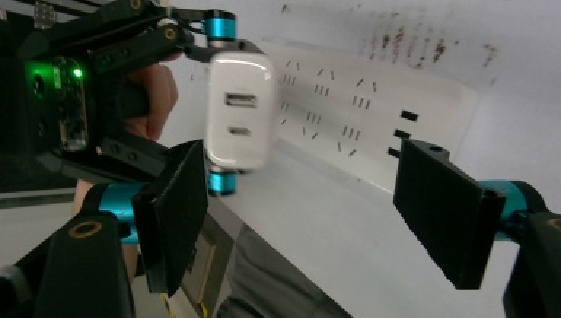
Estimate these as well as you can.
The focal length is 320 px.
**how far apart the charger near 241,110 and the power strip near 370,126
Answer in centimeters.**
13

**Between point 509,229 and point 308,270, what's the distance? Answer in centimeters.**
28

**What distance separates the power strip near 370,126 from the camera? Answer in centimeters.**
25

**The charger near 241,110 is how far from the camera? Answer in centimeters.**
15

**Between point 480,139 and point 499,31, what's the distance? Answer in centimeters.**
7

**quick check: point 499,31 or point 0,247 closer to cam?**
point 499,31

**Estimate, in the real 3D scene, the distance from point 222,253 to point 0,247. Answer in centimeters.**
129

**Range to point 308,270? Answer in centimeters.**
33

